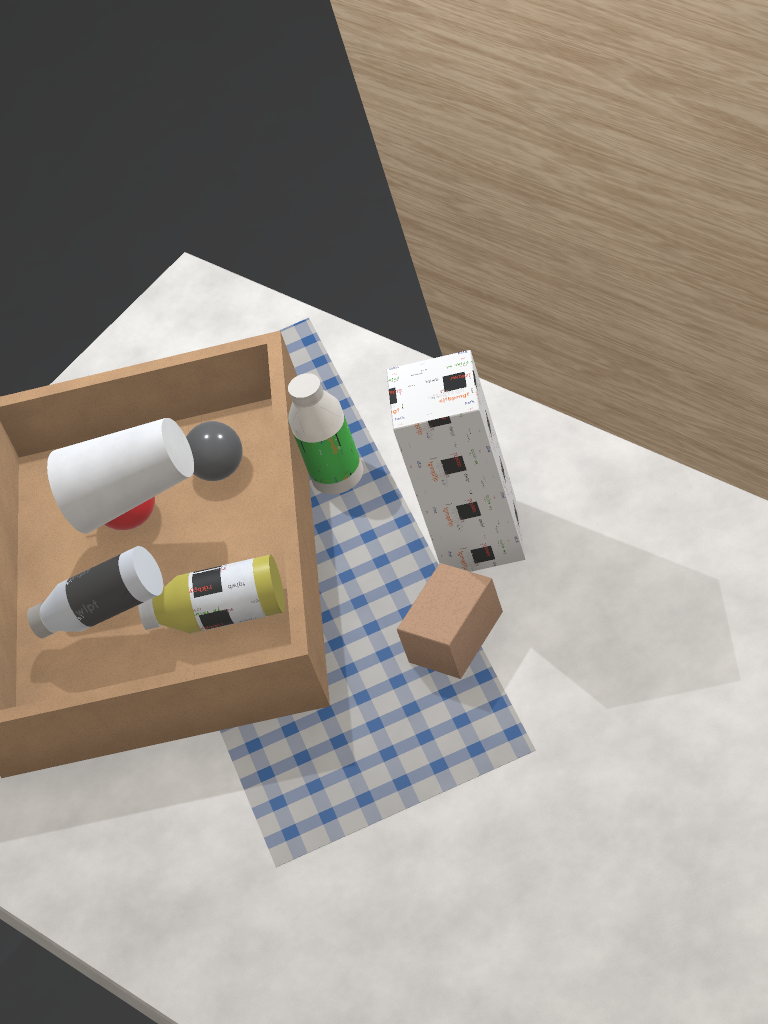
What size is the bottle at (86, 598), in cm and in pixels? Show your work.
Actual size: about 12.8 cm
Opposite edges: (30, 625), (157, 566)
Apparent size = sqrt((157 - 30)^2 + (625 - 566)^2) = 140 px
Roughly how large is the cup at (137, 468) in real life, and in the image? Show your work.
Actual size: about 13.1 cm
Opposite edges: (54, 497), (191, 451)
Apparent size = sqrt((191 - 54)^2 + (497 - 451)^2) = 145 px
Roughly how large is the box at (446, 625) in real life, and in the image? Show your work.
Actual size: about 9.4 cm
Opposite edges: (421, 666), (478, 574)
Apparent size = sqrt((478 - 421)^2 + (666 - 574)^2) = 108 px
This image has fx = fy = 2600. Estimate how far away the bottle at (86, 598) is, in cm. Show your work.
Depth = focal length * actual size / apparent size = 2600 * 12.8 / 140 = 237.7 cm
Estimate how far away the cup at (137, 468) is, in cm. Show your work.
Depth = focal length * actual size / apparent size = 2600 * 13.1 / 145 = 234.9 cm
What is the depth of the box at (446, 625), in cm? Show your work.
Depth = focal length * actual size / apparent size = 2600 * 9.4 / 108 = 226.3 cm
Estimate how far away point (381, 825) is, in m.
2.166
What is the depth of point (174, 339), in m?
2.616
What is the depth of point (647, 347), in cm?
283.0
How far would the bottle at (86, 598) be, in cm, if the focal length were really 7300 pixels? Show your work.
Depth = focal length * actual size / apparent size = 7300 * 12.8 / 140 = 667.4 cm
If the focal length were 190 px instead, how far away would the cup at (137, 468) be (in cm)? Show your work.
Depth = focal length * actual size / apparent size = 190 * 13.1 / 145 = 17.2 cm
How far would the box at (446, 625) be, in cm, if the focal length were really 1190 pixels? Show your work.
Depth = focal length * actual size / apparent size = 1190 * 9.4 / 108 = 103.6 cm
